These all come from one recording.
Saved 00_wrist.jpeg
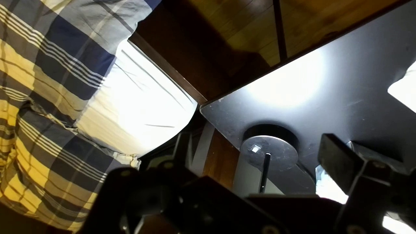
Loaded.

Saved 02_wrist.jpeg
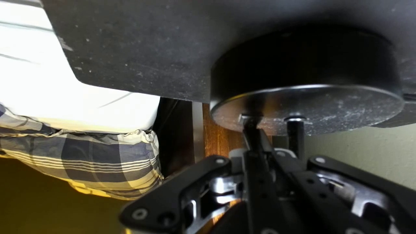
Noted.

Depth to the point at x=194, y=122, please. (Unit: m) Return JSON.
{"result_m": 0.405}

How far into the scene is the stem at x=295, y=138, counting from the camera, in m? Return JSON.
{"result_m": 0.158}

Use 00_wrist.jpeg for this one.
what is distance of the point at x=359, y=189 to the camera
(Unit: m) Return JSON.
{"result_m": 0.092}

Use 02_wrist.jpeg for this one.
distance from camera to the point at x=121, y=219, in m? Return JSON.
{"result_m": 0.081}

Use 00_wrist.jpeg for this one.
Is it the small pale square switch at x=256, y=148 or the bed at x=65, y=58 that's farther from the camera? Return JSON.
{"result": "bed"}

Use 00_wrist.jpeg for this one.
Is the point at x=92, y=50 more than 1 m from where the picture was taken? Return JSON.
{"result": false}

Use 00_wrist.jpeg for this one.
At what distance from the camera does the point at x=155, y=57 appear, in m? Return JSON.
{"result_m": 0.693}

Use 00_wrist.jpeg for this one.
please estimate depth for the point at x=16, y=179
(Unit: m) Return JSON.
{"result_m": 0.993}

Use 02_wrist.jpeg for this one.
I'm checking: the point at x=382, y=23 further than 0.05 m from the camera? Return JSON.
{"result": true}

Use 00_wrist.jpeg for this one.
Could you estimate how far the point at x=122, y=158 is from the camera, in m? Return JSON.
{"result_m": 0.858}

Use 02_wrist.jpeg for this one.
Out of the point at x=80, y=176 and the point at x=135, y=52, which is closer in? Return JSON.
{"result": "point at x=135, y=52"}

